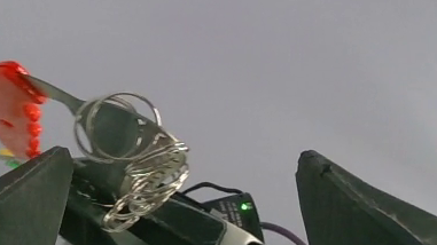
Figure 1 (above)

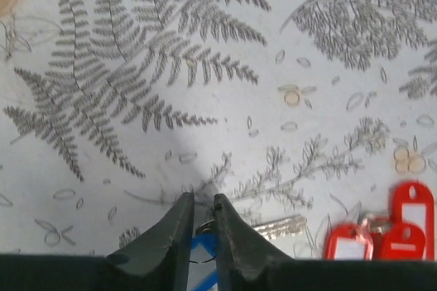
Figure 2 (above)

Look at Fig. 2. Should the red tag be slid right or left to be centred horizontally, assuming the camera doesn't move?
left

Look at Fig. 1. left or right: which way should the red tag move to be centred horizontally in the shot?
right

